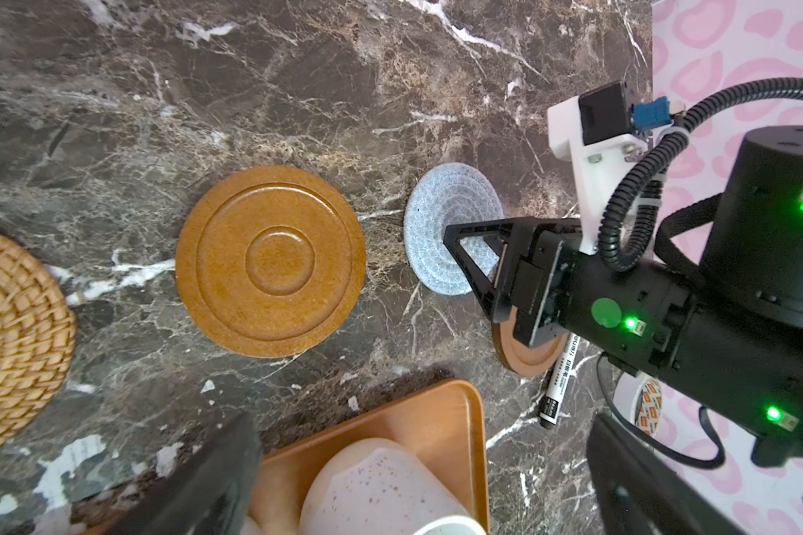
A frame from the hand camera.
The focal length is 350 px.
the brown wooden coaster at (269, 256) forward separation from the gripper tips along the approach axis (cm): 12.0
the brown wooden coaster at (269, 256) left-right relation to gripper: left
